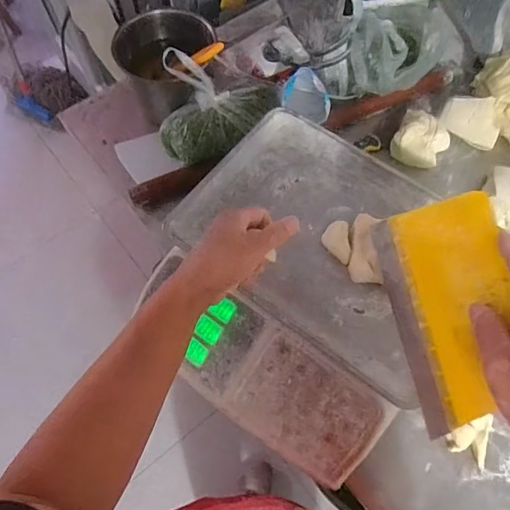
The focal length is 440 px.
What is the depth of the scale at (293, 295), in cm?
52.9
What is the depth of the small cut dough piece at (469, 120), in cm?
67.4
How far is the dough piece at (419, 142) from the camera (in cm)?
66.4
